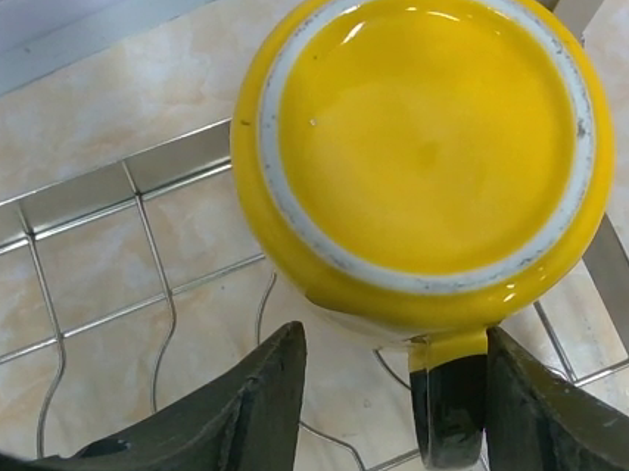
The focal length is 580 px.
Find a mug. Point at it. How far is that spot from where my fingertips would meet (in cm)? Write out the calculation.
Where the fingertips would meet: at (392, 341), depth ~ 14.9 cm
Mug: at (422, 142), depth ~ 12.6 cm
Ahead = object depth - fingertip depth = 12.6 - 14.9 = -2.3 cm
Right of the fingertips ~ 0.6 cm
Down from the fingertips ~ -4.6 cm
Distance = sqrt(ahead**2 + right**2 + down**2) = sqrt((-2.3)**2 + 0.6**2 + (-4.6)**2) = 5.2 cm
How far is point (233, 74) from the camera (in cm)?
26.5
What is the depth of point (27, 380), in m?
0.237
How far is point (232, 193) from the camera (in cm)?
25.4
